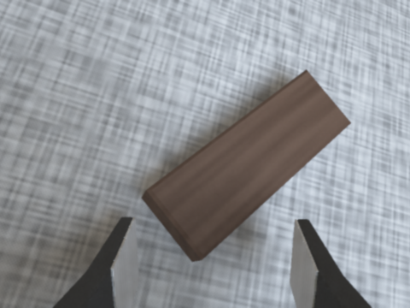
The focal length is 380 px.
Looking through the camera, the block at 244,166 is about 135 millimetres away.
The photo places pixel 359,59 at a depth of 187 millimetres.
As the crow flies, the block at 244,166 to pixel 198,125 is 28 millimetres.
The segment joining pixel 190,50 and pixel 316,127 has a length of 61 millimetres.
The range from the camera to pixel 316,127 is 149 millimetres.
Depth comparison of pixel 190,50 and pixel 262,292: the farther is pixel 190,50.
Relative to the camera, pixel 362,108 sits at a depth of 178 millimetres.
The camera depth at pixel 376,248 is 158 millimetres.
